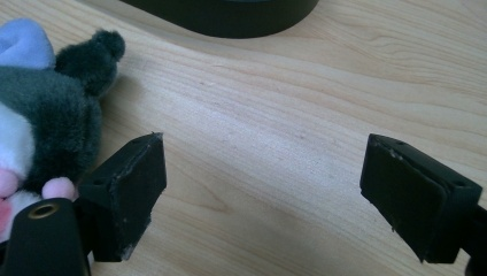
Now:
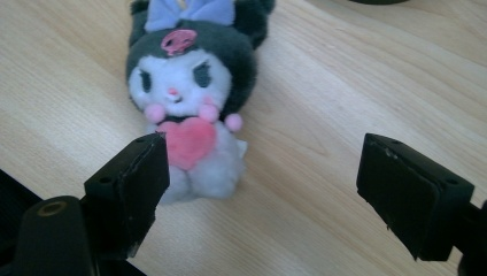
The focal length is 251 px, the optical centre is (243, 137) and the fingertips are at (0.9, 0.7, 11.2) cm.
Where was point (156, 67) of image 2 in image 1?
out of view
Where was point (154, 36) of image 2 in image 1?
out of view
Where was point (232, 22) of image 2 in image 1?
[51, 65]
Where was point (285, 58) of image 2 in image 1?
[158, 104]
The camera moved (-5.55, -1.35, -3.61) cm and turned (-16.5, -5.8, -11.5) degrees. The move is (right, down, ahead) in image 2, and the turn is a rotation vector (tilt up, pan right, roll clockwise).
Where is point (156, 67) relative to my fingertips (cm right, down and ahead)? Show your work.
In image 1: out of view, so can't triangulate
Depth ≈ 12.4 cm
Right of the camera = (x − centre x) × depth / focal length = (156 − 243) × 12.4 / 251 = -4.3 cm
Down from the camera = (y − centre y) × depth / focal length = (67 − 137) × 12.4 / 251 = -3.5 cm
From the fingertips = (right, down, depth) − fingertips = (-4.3, -3.5, 12.4) − (0.9, 0.7, 11.2) = (-5.2, -4.2, 1.2) cm
Between the fingers? no
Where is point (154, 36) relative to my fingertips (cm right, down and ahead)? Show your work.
In image 1: out of view, so can't triangulate
Depth ≈ 13.2 cm
Right of the camera = (x − centre x) × depth / focal length = (154 − 243) × 13.2 / 251 = -4.7 cm
Down from the camera = (y − centre y) × depth / focal length = (36 − 137) × 13.2 / 251 = -5.3 cm
From the fingertips = (right, down, depth) − fingertips = (-4.7, -5.3, 13.2) − (0.9, 0.7, 11.2) = (-5.6, -6.0, 2.0) cm
Between the fingers? no
